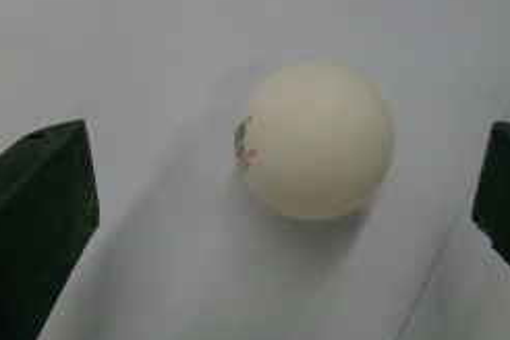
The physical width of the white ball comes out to 4 cm.
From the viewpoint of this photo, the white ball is 10 cm away.
